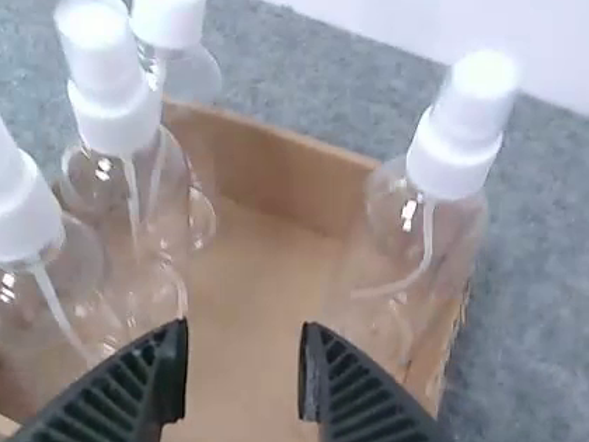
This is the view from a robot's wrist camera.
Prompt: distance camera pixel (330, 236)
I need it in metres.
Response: about 0.295m

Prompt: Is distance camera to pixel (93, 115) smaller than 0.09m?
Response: no

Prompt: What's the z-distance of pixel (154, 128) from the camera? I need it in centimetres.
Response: about 18.5cm

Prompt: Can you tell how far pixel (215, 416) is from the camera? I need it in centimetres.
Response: about 24.0cm

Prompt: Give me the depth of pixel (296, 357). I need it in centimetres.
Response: about 25.9cm

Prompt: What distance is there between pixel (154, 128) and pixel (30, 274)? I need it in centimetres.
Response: about 5.5cm

